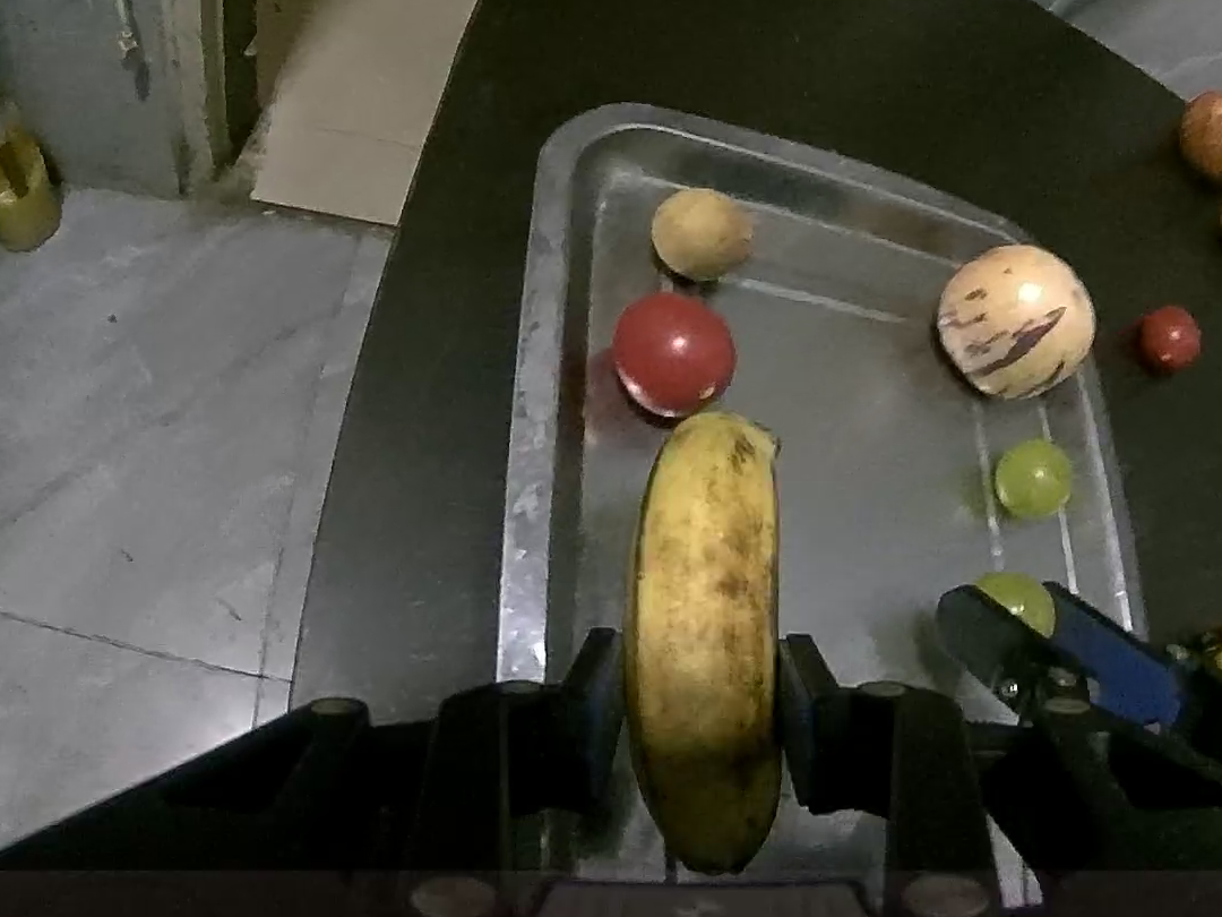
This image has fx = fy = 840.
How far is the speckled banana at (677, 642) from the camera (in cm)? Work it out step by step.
Real size ≈ 2.6 cm
Edge pixels: (623, 643), (776, 642)
Size in pixels = √((776 − 623)² + (643 − 642)²) = 153 px
Depth = focal length × real size / size in pixels = 840 × 2.6 / 153 = 14.3 cm
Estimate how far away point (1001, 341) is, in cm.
24.7
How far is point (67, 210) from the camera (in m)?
0.88
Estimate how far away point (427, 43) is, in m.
1.20
